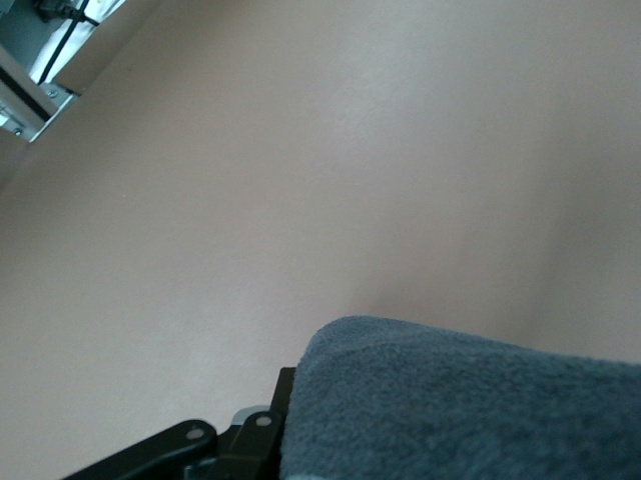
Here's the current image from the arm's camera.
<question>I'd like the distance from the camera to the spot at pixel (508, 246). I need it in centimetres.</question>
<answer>44.7 centimeters</answer>
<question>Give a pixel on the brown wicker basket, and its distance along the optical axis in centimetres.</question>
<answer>brown wicker basket not found</answer>
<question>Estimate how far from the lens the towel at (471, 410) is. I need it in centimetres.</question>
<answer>8.4 centimeters</answer>
